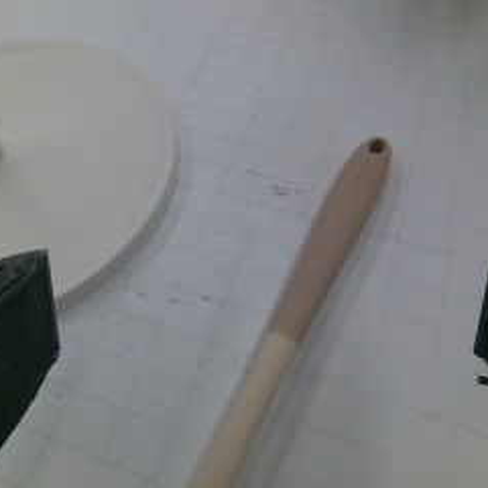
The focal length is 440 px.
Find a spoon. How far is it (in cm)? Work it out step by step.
Location: (314, 275)
Edge pixels: (275, 307), (309, 324)
Size in pixels = √((309 − 275)² + (324 − 307)²) = 38 px
Real size ≈ 1.6 cm
Depth = focal length × real size / size in pixels = 440 × 1.6 / 38 = 18.5 cm
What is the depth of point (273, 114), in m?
0.270
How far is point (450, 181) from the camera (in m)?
0.239
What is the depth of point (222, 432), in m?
0.175
